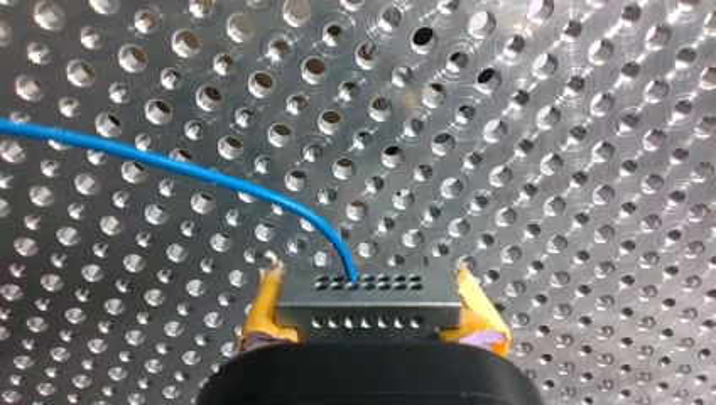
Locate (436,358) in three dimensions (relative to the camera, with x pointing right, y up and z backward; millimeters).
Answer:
(12, -22, -80)

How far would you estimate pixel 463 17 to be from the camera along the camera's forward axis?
0.574 feet

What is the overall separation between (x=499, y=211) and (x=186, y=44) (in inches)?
5.45

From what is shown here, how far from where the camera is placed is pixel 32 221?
21.4cm

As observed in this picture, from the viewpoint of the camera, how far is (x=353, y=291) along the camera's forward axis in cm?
11.7

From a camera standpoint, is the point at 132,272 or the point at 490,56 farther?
the point at 132,272

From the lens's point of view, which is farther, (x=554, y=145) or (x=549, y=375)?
(x=549, y=375)

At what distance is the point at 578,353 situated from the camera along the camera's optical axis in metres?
0.26

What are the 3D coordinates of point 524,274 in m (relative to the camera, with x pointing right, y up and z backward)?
(0.075, -0.026, -0.232)

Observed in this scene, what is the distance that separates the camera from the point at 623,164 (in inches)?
8.17

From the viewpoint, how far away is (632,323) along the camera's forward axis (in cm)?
24.9

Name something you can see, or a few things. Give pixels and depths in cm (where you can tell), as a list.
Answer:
- grey connector [368,292]: 11.6 cm
- blue cable [171,164]
- perforated table [547,127]: 19.6 cm

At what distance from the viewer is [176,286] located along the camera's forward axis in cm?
23.0

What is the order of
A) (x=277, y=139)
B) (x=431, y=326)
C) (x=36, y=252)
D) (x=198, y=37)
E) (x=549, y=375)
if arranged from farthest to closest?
1. (x=549, y=375)
2. (x=36, y=252)
3. (x=277, y=139)
4. (x=198, y=37)
5. (x=431, y=326)

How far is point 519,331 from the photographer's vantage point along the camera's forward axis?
25.0cm

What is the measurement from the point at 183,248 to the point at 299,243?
0.05 metres

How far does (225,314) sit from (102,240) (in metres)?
0.06

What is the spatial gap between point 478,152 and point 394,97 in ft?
0.14
